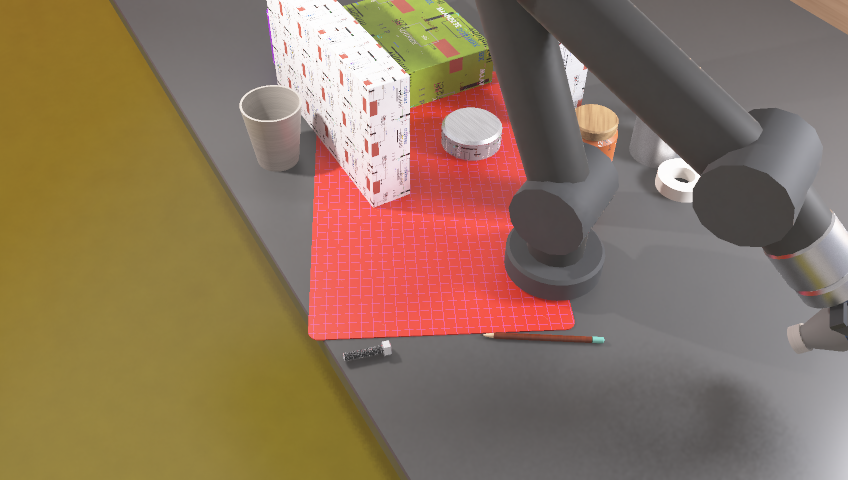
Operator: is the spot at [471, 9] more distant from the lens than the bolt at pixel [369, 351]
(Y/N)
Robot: Y
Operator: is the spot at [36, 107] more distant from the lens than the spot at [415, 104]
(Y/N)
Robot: Y
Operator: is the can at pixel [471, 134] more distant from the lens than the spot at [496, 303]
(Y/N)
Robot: Y
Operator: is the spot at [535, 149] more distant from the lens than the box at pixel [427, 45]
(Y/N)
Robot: N
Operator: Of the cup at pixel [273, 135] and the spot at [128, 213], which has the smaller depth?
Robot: the cup at pixel [273, 135]
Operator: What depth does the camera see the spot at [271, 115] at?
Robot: approx. 1174 mm
